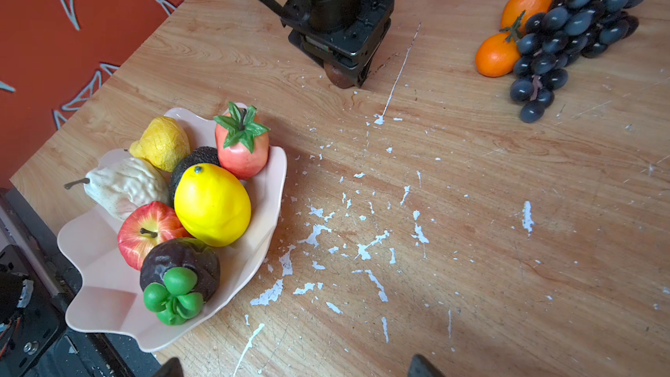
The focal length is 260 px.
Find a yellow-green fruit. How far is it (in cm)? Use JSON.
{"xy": [161, 146], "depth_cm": 28.2}
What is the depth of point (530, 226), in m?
0.230
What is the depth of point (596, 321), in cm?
19.3
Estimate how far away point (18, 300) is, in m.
0.330
